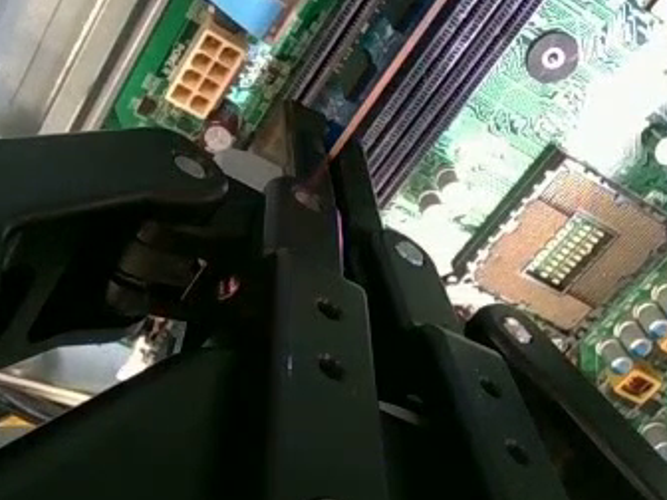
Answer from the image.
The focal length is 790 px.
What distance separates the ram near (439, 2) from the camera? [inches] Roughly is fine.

Roughly 6 in from the viewpoint.

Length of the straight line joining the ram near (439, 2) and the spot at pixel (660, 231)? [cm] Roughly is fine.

Around 9 cm, point to point.

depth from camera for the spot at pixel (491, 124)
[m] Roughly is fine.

Looks like 0.19 m.

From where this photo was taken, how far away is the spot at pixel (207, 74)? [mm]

Roughly 161 mm.

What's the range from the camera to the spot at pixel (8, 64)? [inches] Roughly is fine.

About 7 in.

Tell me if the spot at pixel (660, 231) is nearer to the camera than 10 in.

yes

